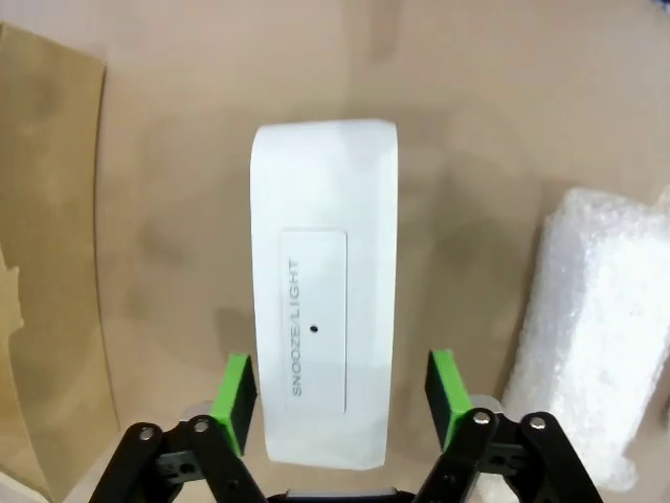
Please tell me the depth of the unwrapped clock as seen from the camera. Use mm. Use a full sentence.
The camera sees the unwrapped clock at a depth of 116 mm.
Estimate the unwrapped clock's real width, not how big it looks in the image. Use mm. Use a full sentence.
The span of the unwrapped clock from edge to edge is 45 mm.
